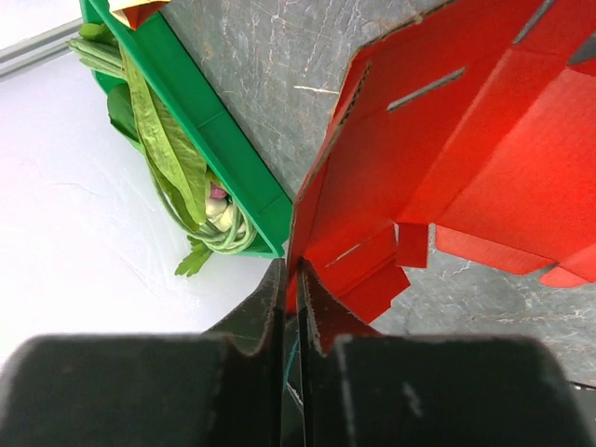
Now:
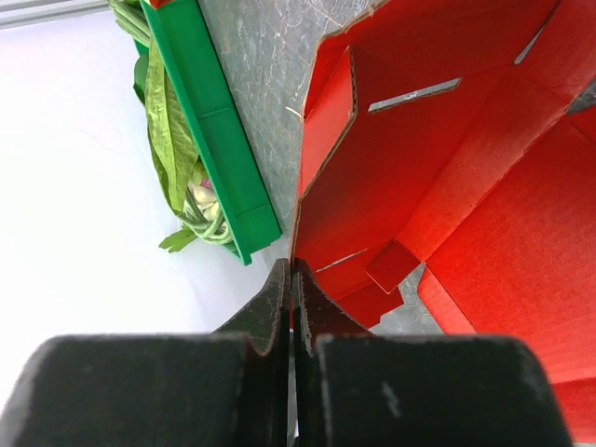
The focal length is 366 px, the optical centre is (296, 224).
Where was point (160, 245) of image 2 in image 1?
[176, 272]
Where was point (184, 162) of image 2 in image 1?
[195, 174]
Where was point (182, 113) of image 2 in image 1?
[179, 127]
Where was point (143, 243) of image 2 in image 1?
[156, 276]
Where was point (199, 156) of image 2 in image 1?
[208, 165]
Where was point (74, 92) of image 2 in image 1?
[46, 147]
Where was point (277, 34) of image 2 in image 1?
[275, 17]
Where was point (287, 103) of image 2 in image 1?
[295, 82]
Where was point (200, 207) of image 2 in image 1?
[211, 220]
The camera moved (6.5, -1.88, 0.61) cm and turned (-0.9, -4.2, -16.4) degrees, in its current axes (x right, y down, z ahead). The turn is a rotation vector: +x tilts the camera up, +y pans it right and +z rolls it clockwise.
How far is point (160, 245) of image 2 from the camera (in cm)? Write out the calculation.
In image 1: (176, 272)
Lens distortion: small
Corrected for the turn = (176, 272) rotated by (0.9, 4.2, 16.4) degrees = (197, 234)
Shift in x = 197 − 160 = 37 px
Pixels from centre = 197 − 296 = -99 px
Depth = (focal length × move right − pixels from centre × move ahead) ÷ shift = (366 × 6.5 − (-99) × 0.61) ÷ 37 = (2379 − (-60.39)) ÷ 37 = 2439.39 ÷ 37 = 65.9 cm
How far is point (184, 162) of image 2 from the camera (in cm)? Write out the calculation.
In image 1: (195, 174)
Lens distortion: small
Corrected for the turn = (195, 174) rotated by (0.9, 4.2, 16.4) degrees = (241, 147)
Shift in x = 241 − 184 = 57 px
Pixels from centre = 241 − 296 = -55 px
Depth = (focal length × move right − pixels from centre × move ahead) ÷ shift = (366 × 6.5 − (-55) × 0.61) ÷ 57 = (2379 − (-33.55)) ÷ 57 = 2412.55 ÷ 57 = 42.3 cm
